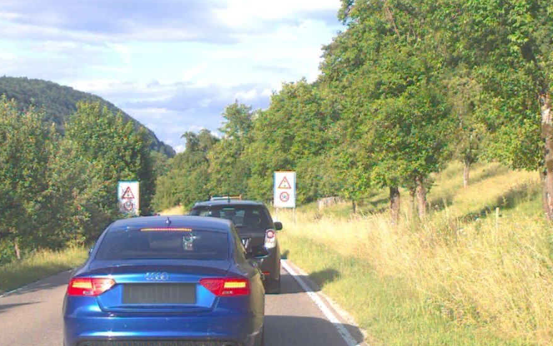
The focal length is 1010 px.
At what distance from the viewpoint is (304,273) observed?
23249 millimetres

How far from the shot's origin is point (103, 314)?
824cm

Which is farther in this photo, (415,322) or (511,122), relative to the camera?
(511,122)

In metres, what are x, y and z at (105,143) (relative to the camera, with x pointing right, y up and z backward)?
(-11.35, 1.85, -66.92)

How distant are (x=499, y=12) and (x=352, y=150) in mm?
19461

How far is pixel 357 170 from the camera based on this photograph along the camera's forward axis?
1463 inches

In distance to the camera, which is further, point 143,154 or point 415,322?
point 143,154

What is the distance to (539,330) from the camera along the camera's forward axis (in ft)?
32.3

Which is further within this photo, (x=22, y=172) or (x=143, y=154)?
(x=143, y=154)

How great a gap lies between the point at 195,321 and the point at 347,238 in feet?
61.7

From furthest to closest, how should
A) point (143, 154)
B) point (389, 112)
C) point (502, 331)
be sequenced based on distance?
point (143, 154) → point (389, 112) → point (502, 331)

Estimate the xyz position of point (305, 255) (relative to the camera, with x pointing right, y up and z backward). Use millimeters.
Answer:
(826, -2224, -28612)

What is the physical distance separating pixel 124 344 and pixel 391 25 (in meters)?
25.7

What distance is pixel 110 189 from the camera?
64.9m

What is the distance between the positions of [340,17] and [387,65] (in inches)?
202

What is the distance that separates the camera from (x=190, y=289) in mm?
8421

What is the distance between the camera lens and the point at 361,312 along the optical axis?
1417 cm

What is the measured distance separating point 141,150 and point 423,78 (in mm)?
38902

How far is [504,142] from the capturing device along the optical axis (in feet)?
63.0

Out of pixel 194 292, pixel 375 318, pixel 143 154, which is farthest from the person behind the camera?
pixel 143 154

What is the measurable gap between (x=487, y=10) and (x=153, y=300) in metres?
11.9

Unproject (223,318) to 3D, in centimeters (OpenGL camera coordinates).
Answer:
(-44, -114, -824)

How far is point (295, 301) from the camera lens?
16150 mm
